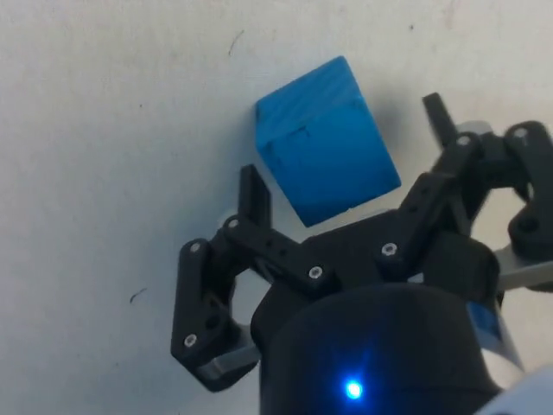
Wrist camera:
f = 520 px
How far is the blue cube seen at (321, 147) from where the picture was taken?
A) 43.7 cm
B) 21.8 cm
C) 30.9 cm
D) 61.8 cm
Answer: B
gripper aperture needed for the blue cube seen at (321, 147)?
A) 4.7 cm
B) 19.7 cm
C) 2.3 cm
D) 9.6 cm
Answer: A
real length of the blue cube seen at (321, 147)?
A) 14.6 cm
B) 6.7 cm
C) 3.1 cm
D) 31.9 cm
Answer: B
